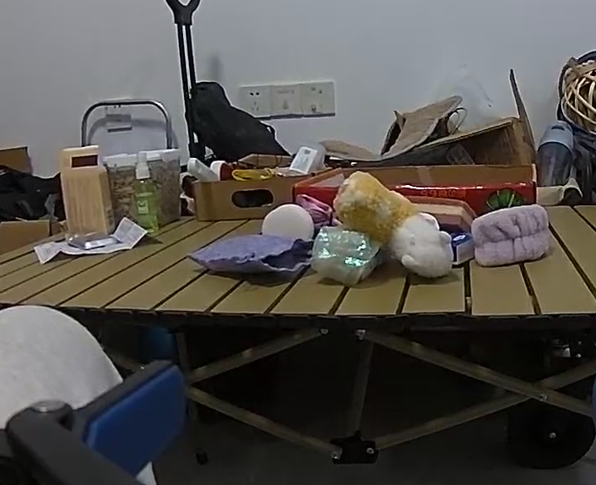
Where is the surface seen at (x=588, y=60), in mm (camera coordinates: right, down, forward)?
(657, -419, 1285)

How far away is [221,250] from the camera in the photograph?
0.69 m

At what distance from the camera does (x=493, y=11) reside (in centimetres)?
142.0

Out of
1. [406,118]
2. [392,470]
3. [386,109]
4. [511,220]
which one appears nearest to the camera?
[511,220]

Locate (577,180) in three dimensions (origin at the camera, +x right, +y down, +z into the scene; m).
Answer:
(0.500, -0.111, 1.045)

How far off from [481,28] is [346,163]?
1.932ft

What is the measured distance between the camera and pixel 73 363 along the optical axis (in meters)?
0.37

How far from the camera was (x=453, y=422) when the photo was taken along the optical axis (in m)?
0.62

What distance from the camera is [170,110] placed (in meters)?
1.67

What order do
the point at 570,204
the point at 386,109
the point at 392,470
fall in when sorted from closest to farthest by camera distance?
1. the point at 570,204
2. the point at 392,470
3. the point at 386,109

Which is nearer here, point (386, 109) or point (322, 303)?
point (322, 303)

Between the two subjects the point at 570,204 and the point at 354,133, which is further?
the point at 354,133

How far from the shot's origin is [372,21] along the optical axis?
4.925ft

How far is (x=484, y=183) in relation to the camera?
96.9 centimetres

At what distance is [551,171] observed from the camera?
1.07 meters

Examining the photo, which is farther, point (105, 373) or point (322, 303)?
point (322, 303)

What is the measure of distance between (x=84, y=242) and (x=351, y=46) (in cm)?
90.8

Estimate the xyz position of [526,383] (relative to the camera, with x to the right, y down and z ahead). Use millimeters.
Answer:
(221, 141, 578)

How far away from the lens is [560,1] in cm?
137.0

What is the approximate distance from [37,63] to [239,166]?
101.0cm

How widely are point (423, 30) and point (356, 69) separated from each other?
19.5 centimetres

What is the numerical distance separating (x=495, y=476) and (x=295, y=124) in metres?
0.99

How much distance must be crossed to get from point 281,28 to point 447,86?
1.486ft
